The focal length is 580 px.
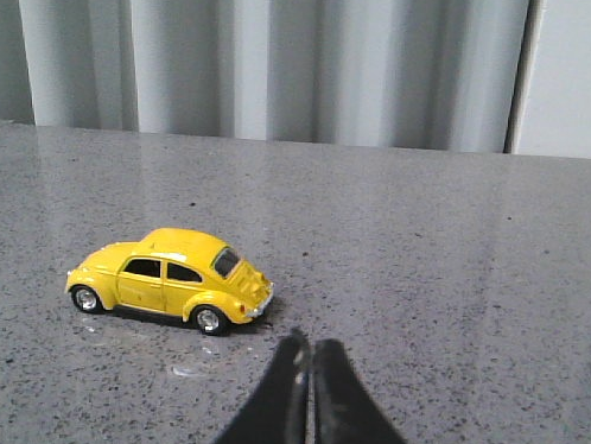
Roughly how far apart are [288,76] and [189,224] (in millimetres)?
282

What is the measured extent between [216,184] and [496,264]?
250mm

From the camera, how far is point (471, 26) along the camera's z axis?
0.611m

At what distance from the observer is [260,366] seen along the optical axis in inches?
10.95

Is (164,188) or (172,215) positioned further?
(164,188)

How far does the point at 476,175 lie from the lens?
55.9 cm

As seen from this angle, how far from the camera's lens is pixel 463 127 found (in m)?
0.652

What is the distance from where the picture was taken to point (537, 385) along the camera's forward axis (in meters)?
0.269

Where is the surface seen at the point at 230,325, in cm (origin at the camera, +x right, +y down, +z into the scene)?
(-3.4, 5.5, 31.0)

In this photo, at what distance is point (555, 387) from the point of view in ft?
0.879

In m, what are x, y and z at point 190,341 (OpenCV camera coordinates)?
(-0.053, 0.060, 0.298)

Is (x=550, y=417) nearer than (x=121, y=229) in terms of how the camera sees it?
Yes

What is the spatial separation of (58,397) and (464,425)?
0.173m

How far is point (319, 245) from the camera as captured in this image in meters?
0.404

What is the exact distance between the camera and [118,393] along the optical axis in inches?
10.19

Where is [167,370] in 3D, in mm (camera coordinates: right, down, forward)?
(-59, 69, 274)

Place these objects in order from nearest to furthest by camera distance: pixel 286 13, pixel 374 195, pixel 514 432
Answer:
1. pixel 514 432
2. pixel 374 195
3. pixel 286 13

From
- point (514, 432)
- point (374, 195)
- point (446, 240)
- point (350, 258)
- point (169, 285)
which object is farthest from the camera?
point (374, 195)

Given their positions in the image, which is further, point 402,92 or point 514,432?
point 402,92

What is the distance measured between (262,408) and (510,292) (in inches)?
11.65

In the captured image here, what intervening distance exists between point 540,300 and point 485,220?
0.125m

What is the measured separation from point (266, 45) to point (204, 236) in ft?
1.184

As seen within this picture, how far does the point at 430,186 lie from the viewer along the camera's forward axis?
20.61 inches
